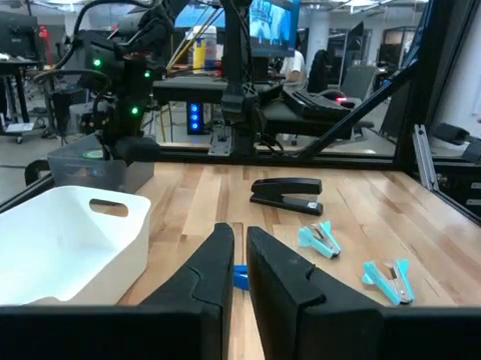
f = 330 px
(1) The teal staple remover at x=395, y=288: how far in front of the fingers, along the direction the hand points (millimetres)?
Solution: The teal staple remover at x=395, y=288: 205 mm.
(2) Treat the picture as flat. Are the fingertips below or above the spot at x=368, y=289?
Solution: In the picture, the fingertips are above the spot at x=368, y=289.
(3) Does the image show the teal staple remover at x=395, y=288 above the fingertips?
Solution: No.
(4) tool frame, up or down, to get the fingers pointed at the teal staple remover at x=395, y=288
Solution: In the tool frame, the vertical direction toward the teal staple remover at x=395, y=288 is down.
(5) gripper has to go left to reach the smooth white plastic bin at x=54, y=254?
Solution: yes
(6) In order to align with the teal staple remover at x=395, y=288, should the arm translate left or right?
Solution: Pretty sure it's right.
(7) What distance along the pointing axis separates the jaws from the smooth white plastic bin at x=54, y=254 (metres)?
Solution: It's 0.237 m.
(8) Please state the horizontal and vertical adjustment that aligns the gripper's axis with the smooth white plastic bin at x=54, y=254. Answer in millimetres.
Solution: It's 197 mm left and 157 mm down in the gripper's frame.
